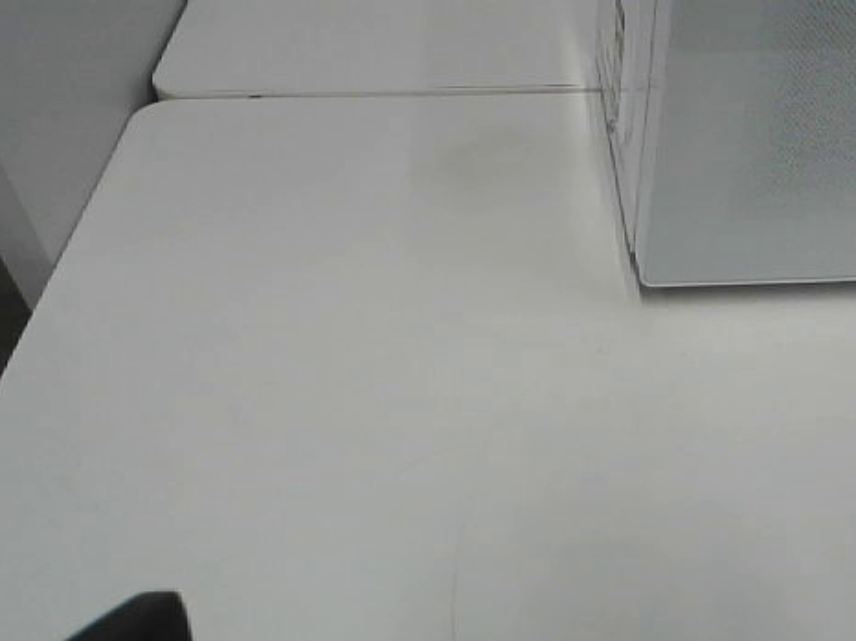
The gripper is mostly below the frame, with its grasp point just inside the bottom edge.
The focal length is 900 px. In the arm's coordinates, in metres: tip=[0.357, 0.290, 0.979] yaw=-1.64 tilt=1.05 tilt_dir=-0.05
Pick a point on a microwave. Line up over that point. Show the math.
Microwave: pixel (798, 138)
Going straight down, the gripper lands: below the image
Gap right in the image: about 0.122 m
Gap up in the image: about 0.334 m
Image right, in the arm's axes = (cos(yaw), sin(yaw)) = (cos(-1.64), sin(-1.64)) = (-0.069, -0.998)
Image up, in the arm's axes = (-sin(yaw), cos(yaw)) = (0.998, -0.069)
Move = gap right * image right + gap up * image up = 0.122 * (-0.069, -0.998) + 0.334 * (0.998, -0.069) = (0.325, -0.145) m
New position = tip + move = (0.357, 0.290) + (0.325, -0.145) = (0.682, 0.145) m
Distance to move = sqrt(0.325^2 + (-0.145)^2) = 0.356 m
Lined up before moving (within 0.02 m)? 0.356 >= 0.02, so no
